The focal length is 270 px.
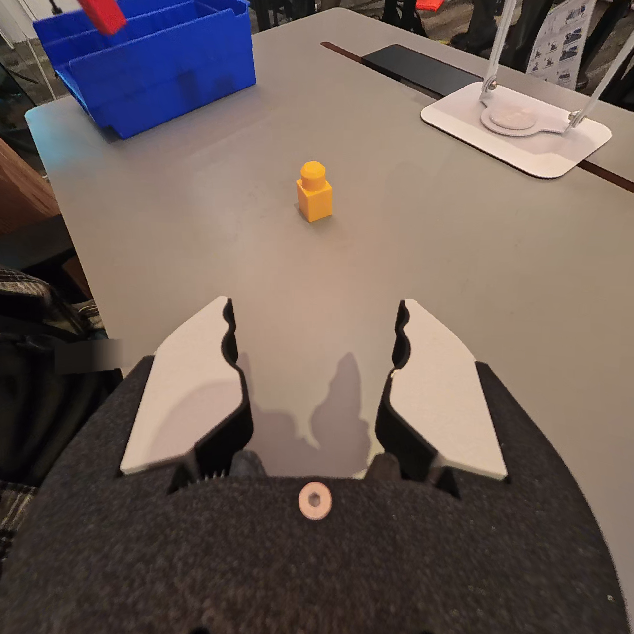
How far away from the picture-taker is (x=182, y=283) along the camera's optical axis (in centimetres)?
29.2

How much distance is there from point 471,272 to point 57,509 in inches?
12.68

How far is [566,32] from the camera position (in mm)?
1134

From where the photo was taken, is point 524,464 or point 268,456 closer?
point 524,464

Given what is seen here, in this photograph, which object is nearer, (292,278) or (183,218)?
(292,278)

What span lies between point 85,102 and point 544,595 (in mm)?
600

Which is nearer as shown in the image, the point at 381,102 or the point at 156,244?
the point at 156,244

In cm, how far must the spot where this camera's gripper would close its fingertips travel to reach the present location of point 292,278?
15.0

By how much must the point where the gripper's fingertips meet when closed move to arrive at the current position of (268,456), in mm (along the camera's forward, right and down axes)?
(64, -38, 119)

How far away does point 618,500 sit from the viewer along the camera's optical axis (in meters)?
0.183

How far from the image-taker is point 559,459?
0.061m

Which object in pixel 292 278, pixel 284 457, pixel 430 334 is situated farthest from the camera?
pixel 292 278

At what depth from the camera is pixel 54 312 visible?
0.350 meters

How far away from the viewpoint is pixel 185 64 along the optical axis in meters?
0.414

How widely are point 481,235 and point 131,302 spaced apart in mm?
392

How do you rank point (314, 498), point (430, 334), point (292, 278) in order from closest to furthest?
point (314, 498)
point (430, 334)
point (292, 278)

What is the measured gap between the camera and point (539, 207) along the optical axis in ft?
1.039

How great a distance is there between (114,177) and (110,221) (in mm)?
96

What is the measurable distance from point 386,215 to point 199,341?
295mm

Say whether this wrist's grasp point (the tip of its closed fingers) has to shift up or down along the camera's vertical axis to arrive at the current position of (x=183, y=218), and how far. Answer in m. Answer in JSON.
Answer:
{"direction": "up", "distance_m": 0.116}

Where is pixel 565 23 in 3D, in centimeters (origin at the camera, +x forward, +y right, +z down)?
(113.4, 105.8, -125.2)

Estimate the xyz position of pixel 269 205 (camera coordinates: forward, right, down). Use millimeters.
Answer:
(344, -61, -144)

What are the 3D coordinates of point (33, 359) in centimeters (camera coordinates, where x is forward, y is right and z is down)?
(26.4, -28.1, 4.2)

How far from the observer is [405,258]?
29.2 centimetres

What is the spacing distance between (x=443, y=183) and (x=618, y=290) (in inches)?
8.47

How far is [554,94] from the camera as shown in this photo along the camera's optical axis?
432 millimetres

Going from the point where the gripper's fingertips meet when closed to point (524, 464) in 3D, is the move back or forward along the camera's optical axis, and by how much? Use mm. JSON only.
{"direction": "back", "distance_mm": 84}
